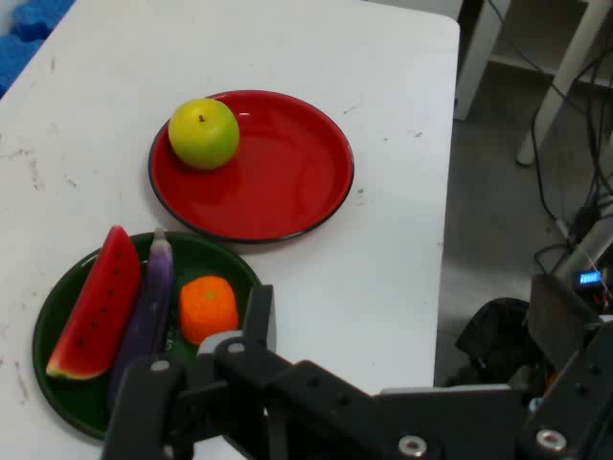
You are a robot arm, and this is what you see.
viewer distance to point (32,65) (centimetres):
80.0
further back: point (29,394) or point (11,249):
point (11,249)
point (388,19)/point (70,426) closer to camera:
point (70,426)
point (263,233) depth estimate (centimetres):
66.1
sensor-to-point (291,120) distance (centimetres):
75.7
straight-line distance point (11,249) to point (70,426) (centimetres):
21.3
